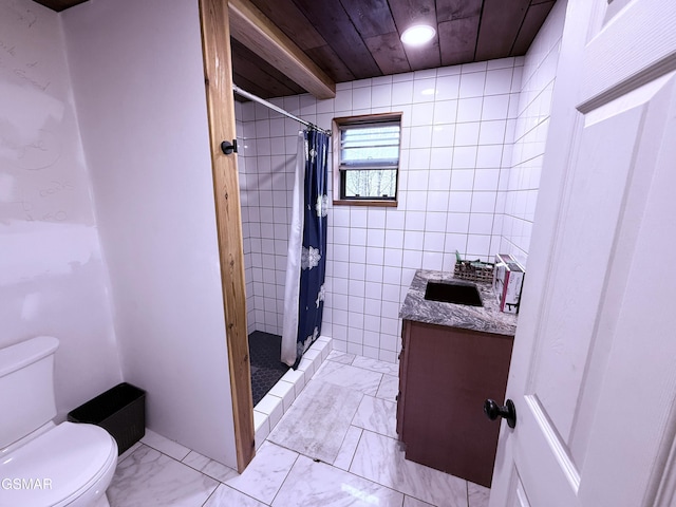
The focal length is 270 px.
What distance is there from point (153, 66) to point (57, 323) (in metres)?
1.30

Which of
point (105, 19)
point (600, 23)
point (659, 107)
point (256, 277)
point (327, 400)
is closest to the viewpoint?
point (659, 107)

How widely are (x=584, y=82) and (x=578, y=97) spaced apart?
3 centimetres

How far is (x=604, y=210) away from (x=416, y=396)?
126cm

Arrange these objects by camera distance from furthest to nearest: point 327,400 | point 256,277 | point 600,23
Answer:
1. point 256,277
2. point 327,400
3. point 600,23

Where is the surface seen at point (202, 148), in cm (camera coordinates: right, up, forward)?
(-55, 42, 109)

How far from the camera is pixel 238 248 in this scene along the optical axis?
125 centimetres

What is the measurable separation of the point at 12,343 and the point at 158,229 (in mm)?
781

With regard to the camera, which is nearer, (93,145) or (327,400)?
(93,145)

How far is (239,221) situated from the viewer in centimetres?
123

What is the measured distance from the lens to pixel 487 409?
74 cm

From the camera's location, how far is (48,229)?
1.27 m

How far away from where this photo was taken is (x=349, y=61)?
1.69 m

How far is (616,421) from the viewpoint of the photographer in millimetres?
377

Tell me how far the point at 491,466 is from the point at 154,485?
168 centimetres

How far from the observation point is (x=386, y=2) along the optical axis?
1.18 metres

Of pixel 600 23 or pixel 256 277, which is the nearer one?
pixel 600 23

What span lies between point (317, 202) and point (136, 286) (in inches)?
48.3

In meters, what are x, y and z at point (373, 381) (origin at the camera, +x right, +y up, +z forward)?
(0.28, -1.01, 2.12)

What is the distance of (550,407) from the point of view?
0.56 m

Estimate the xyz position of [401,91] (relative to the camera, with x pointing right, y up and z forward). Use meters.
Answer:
(0.45, 1.13, 1.88)

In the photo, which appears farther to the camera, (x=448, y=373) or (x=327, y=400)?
(x=327, y=400)

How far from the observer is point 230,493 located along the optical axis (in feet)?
4.32
